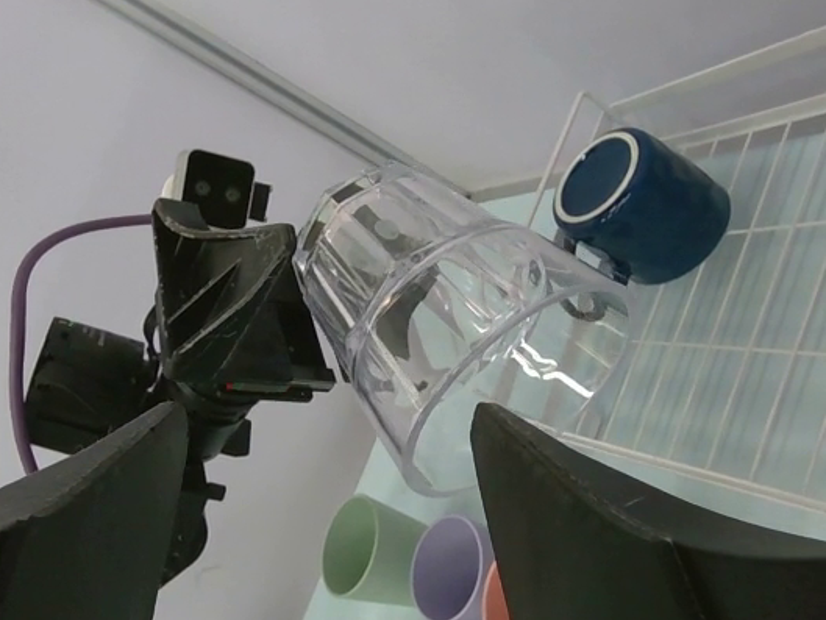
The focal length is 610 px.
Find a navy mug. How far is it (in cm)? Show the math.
Pixel: (633, 200)
Endpoints: (572, 166), (707, 256)
Size in the image = sqrt((707 - 572)^2 + (256 - 166)^2) = 162 px
Real size: about 11.2 cm
Depth = focal length * real size / size in the image = 610 * 11.2 / 162 = 42.2 cm
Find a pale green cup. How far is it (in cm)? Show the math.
Pixel: (383, 561)
Endpoints: (364, 600), (380, 503)
Size in the image = sqrt((380 - 364)^2 + (600 - 503)^2) = 98 px
Real size: about 7.8 cm
Depth = focal length * real size / size in the image = 610 * 7.8 / 98 = 48.6 cm
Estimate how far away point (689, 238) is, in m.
0.410
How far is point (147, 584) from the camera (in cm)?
11.7
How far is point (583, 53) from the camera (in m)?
0.493
